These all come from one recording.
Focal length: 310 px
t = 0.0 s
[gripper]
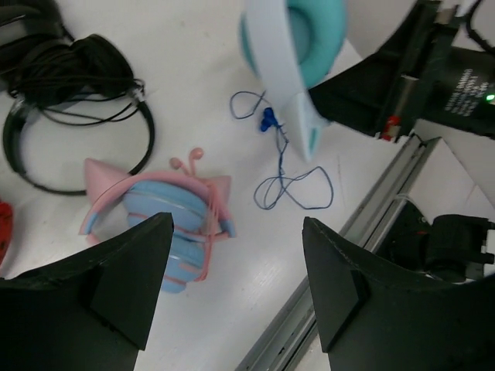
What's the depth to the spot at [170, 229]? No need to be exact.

15 centimetres.

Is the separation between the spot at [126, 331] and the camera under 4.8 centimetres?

No.

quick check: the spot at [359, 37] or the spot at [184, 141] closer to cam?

The spot at [184, 141].

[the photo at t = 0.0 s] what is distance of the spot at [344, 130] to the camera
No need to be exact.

54 centimetres.

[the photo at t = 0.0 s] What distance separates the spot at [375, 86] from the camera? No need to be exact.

24 centimetres.

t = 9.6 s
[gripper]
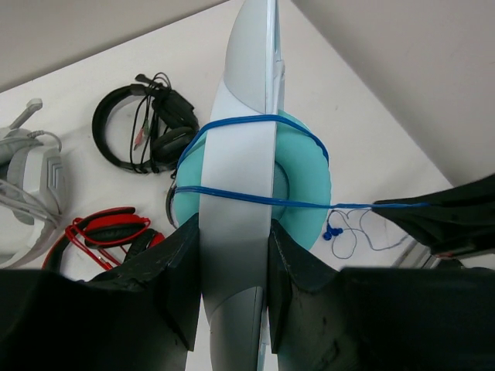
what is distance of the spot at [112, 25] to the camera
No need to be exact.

56 centimetres.

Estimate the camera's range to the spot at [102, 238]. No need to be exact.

42 centimetres.

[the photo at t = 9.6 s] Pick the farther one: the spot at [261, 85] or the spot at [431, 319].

The spot at [261, 85].

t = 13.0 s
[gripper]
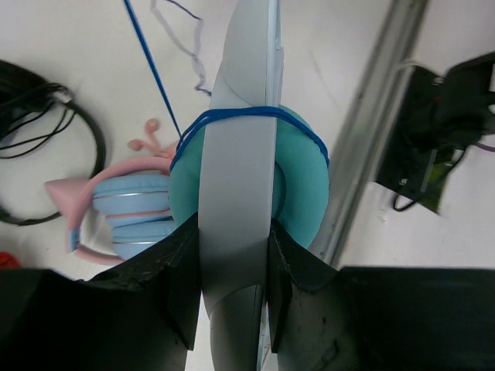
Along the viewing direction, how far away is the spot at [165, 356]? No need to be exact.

8 centimetres.

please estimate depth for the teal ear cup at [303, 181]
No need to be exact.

14 centimetres.

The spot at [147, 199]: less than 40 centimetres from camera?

Yes.

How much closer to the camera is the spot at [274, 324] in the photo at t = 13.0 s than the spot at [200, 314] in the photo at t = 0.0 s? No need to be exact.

28 centimetres.

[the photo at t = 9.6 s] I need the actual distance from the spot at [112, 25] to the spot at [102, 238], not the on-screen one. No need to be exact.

40 centimetres.

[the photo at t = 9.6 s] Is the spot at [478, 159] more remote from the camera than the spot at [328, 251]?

Yes.

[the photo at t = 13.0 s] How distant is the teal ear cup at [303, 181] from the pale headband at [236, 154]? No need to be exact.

4 centimetres.

